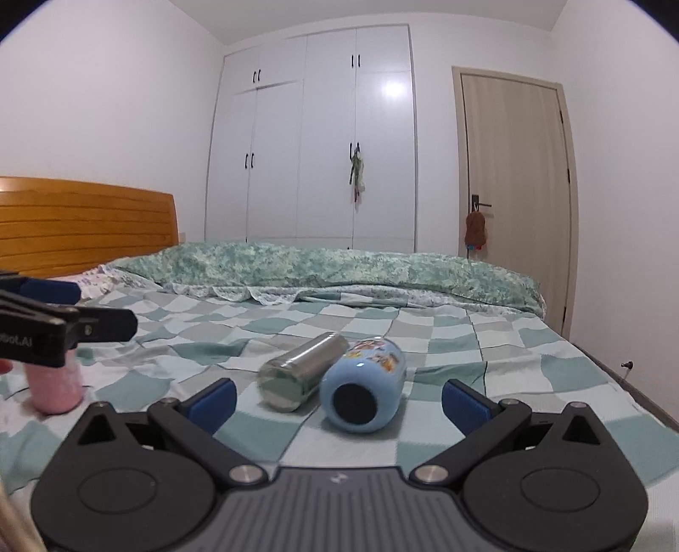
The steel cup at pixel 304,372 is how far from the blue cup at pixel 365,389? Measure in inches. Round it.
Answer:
Best guess: 3 inches.
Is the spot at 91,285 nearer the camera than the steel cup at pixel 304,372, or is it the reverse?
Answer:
The steel cup at pixel 304,372, by the look of it.
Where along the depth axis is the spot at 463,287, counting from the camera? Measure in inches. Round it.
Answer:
Roughly 37 inches.
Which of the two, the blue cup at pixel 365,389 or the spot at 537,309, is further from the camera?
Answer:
It's the spot at 537,309.
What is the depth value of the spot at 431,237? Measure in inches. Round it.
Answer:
Around 82 inches.
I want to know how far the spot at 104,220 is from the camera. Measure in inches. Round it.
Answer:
Somewhere near 55 inches.
